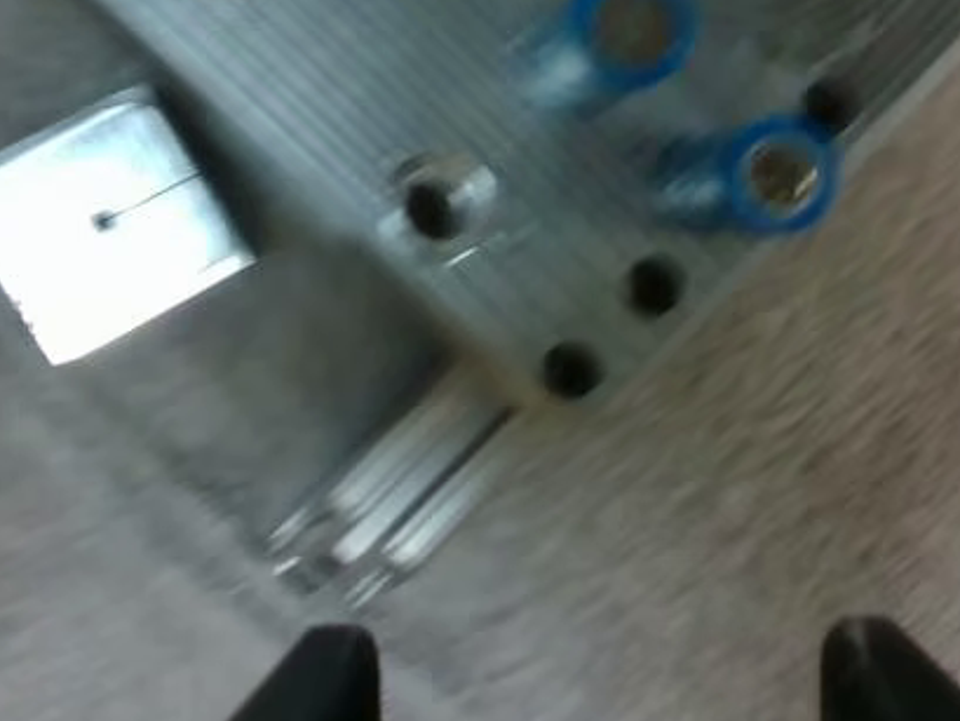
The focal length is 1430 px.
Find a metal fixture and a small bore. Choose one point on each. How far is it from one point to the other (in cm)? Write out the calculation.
Metal fixture: at (97, 224), depth: about 26.9 cm
Small bore: at (571, 365), depth: about 25.5 cm
Gap across the image: about 9.2 cm
Depth gap = 26.9 - 25.5 = 1.4 cm
Distance = sqrt(gap across the image^2 + depth gap^2) = sqrt(9.2^2 + 1.4^2) = 9.3 cm
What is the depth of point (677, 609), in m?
0.321
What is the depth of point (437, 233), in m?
0.250
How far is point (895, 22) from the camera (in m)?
0.259
